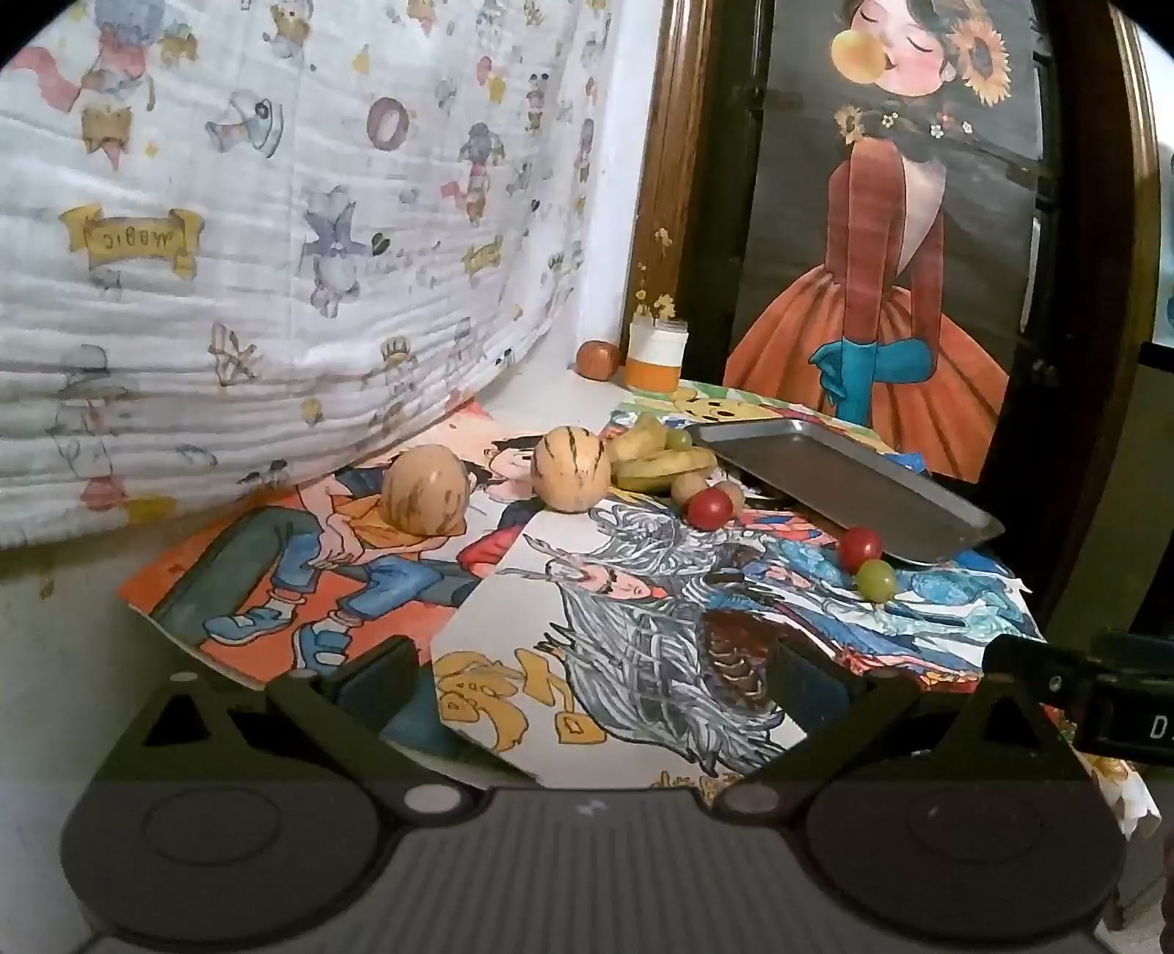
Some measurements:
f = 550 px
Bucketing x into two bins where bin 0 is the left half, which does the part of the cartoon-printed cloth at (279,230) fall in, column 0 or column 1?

column 0

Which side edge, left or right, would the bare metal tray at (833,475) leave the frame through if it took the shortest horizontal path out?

right

